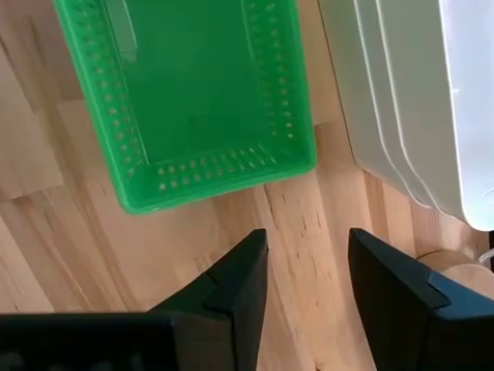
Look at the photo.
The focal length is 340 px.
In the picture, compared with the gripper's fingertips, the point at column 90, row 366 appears lower.
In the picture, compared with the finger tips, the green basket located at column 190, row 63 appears higher.
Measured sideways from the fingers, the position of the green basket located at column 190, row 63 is 7.3 centimeters left.
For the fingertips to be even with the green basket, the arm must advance 15.1 centimeters.
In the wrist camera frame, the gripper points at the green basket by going up.
